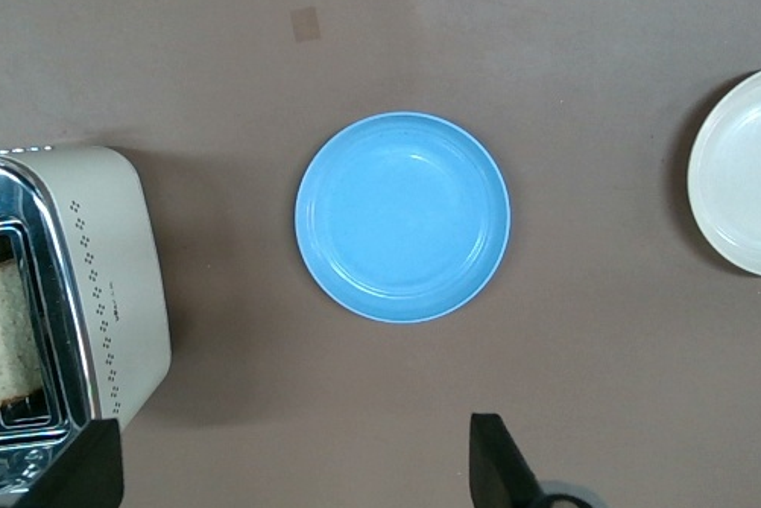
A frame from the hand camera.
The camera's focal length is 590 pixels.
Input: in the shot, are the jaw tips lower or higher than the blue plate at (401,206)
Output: lower
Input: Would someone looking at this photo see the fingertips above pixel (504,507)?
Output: yes
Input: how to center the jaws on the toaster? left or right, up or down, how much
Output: left 18.6 centimeters / up 3.7 centimeters
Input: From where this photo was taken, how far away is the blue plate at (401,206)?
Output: 56.0 centimeters
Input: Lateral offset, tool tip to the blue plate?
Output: right 7.0 centimeters
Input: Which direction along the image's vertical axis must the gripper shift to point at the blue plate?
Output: up
